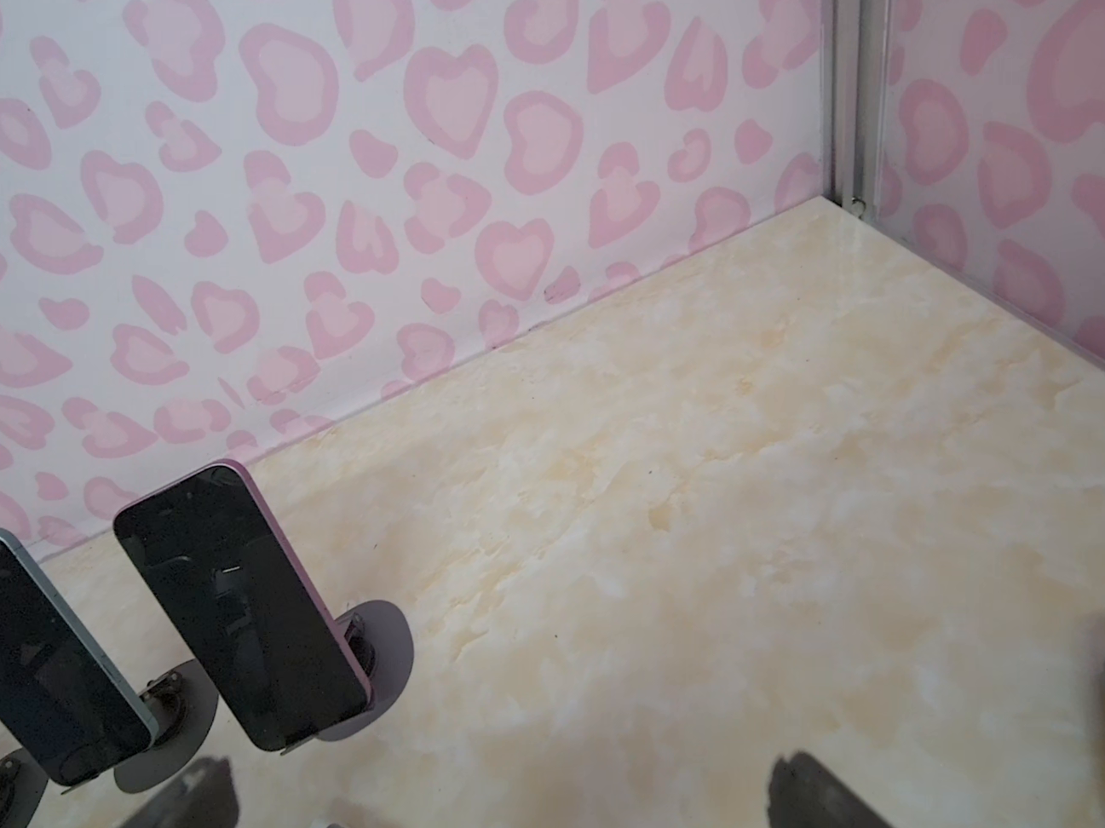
The purple-edged phone near (204,539) — how wide is it in reality, in inches?
Answer:
2.8 inches.
Report the depth value at the purple-edged phone near (204,539). In inches, please.
Answer:
11.0 inches.
